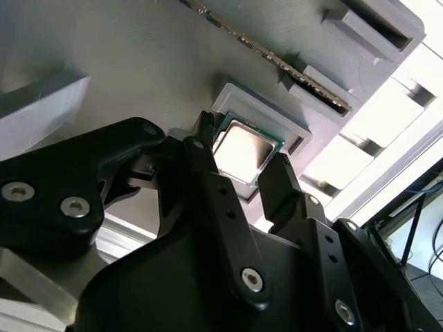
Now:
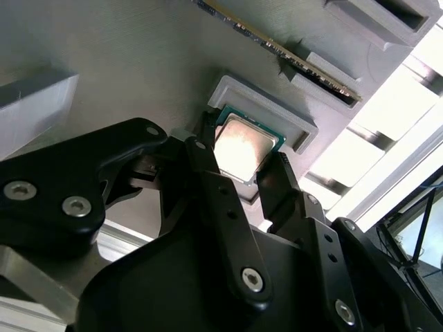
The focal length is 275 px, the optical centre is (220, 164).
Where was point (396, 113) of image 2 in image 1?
[385, 122]
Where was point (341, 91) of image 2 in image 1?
[334, 101]
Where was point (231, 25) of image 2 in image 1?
[235, 37]
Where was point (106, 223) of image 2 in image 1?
[108, 218]
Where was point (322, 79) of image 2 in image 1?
[317, 90]
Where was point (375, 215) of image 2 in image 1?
[363, 217]
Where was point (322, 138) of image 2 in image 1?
[316, 143]
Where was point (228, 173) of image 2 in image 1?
[228, 174]
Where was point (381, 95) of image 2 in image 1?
[371, 105]
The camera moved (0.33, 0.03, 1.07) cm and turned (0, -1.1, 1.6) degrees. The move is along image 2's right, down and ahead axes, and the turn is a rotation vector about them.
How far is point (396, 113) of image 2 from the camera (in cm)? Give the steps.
Same point in image 1: (385, 122)
Lens distortion: small
Without the rotation = (385, 122) rotated by (0, 1.1, -1.6) degrees = (391, 117)
Parallax in x = 391 − 396 = -5 px, too small to triangulate
Depth by eye ≈ 15.4 cm
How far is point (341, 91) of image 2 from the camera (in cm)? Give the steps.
Same point in image 1: (334, 101)
Lens distortion: small
Without the rotation = (334, 101) rotated by (0, 1.1, -1.6) degrees = (338, 97)
Parallax in y = 97 − 91 = 6 px, too small to triangulate
Depth by eye ≈ 11.8 cm
